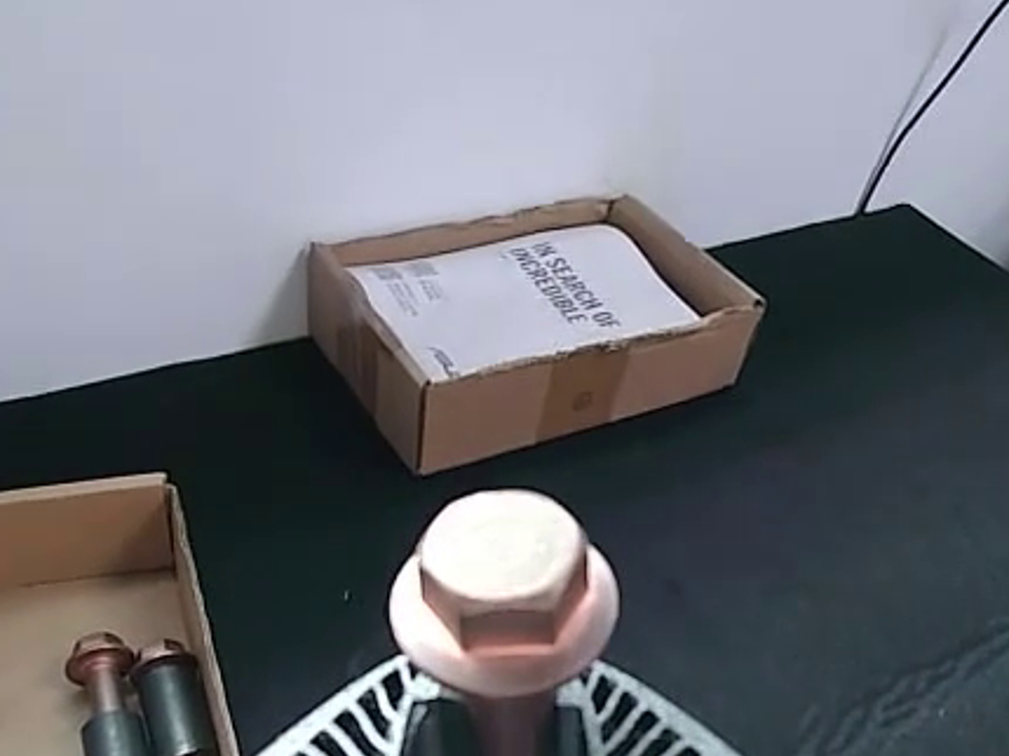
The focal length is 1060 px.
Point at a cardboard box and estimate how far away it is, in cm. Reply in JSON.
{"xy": [461, 421], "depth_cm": 45.1}
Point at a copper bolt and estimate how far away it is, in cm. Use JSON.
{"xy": [503, 599], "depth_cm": 10.2}
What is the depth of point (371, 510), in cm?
43.1
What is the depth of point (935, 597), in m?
0.47
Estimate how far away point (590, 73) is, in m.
0.54
